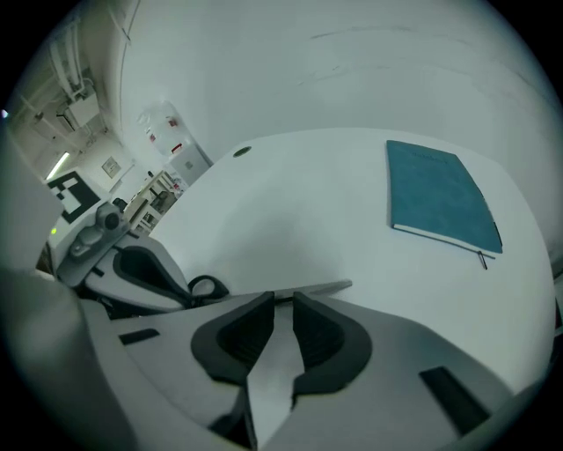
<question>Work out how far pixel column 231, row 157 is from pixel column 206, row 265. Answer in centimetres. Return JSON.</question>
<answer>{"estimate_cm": 39.1}</answer>
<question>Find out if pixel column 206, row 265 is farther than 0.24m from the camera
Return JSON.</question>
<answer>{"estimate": false}</answer>
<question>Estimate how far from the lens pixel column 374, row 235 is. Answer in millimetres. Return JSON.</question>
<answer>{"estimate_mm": 122}</answer>
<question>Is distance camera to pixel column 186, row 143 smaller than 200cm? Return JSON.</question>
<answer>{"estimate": true}</answer>
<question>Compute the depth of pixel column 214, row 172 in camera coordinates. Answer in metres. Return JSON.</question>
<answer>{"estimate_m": 0.389}</answer>
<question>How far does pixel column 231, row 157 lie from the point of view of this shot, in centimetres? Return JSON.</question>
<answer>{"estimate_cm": 41.8}</answer>
